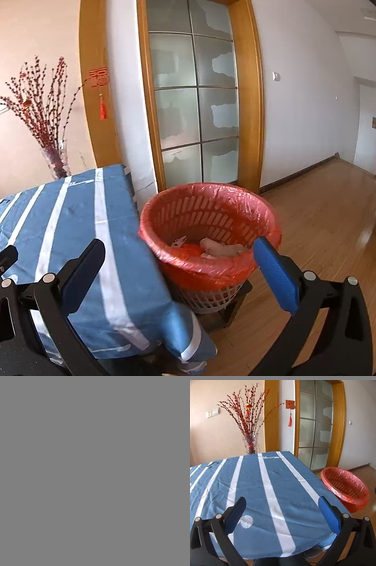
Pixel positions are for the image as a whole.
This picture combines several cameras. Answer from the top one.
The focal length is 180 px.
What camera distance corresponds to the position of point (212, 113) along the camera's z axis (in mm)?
1525

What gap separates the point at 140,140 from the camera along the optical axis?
105.9cm

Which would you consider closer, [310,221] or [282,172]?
[310,221]

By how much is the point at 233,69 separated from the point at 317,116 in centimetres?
143.6

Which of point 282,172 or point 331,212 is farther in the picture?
point 282,172

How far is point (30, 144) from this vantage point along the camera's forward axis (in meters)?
0.733

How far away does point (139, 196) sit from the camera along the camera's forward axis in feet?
3.972

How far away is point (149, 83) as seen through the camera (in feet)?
3.015

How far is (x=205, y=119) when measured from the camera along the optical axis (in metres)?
1.521

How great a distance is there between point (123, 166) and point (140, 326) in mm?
563

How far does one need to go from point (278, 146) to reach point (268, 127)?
0.293m

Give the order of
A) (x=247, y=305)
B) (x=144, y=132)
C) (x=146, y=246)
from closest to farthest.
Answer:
(x=146, y=246) < (x=247, y=305) < (x=144, y=132)

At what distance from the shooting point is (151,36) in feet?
3.264

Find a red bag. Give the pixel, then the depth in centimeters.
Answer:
[208, 193], 47.9 centimeters

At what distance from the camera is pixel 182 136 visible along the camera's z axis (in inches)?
58.85

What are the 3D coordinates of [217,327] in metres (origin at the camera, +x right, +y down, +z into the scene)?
(0.156, 0.693, 0.680)

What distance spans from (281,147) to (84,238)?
1935mm

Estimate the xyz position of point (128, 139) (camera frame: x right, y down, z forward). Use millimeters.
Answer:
(-360, -299, 1024)
